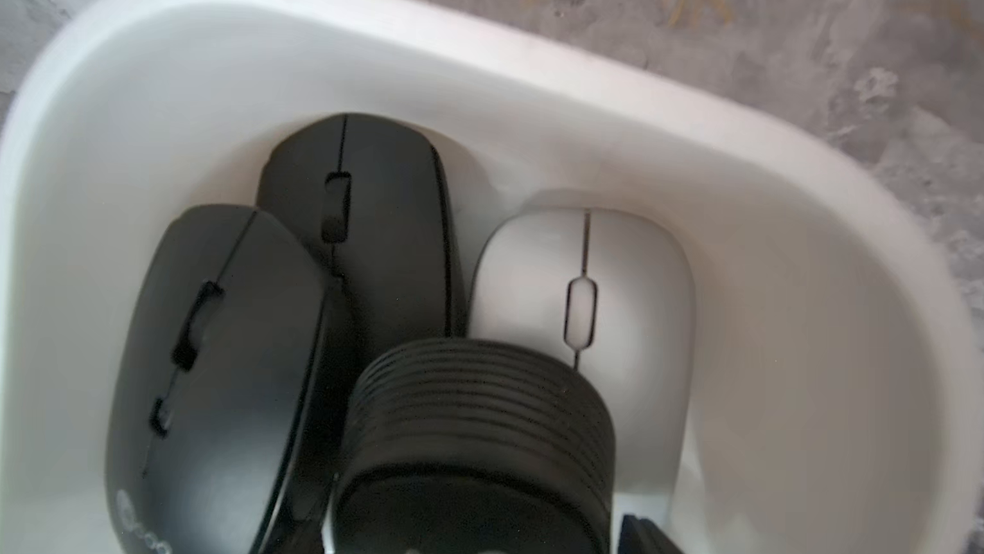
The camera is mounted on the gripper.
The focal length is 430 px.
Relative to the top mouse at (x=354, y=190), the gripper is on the right.
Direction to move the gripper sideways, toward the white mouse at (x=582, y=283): right.
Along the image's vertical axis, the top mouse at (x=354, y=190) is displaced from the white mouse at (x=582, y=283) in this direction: up.
